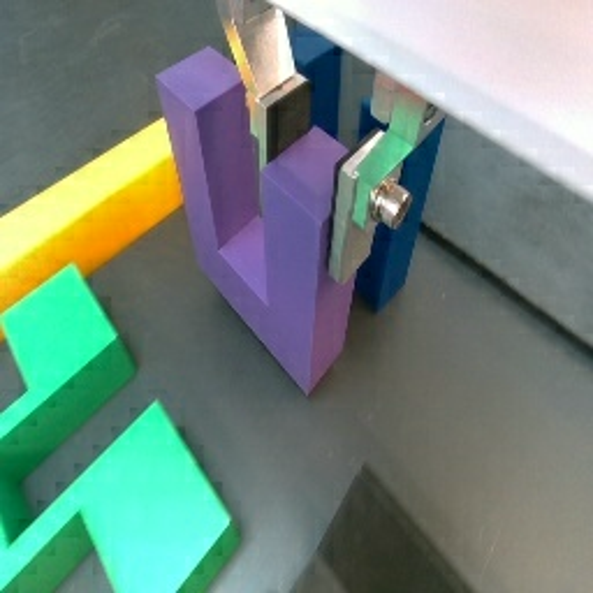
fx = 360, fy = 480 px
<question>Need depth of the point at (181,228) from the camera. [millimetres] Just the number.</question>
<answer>283</answer>
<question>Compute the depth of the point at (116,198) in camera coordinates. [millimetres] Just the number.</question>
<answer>252</answer>
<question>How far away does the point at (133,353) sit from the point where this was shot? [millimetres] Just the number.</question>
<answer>229</answer>
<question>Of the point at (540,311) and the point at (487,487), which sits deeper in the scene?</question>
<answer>point at (540,311)</answer>
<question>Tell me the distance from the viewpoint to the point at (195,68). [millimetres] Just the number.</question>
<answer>180</answer>
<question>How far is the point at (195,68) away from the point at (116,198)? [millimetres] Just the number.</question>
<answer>108</answer>
